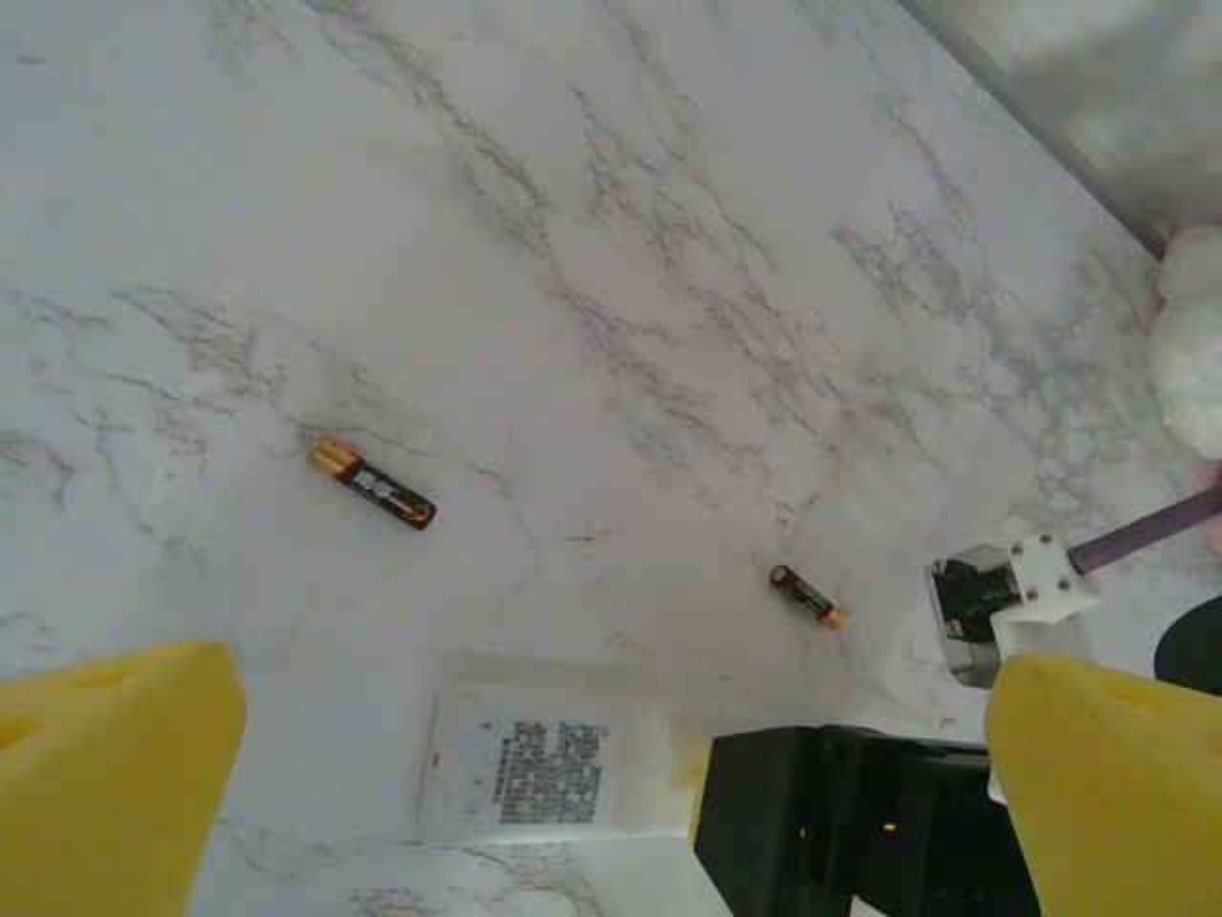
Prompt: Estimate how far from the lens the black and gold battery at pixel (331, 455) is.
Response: 22.8 centimetres.

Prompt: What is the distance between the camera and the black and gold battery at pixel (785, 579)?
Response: 32.5 centimetres.

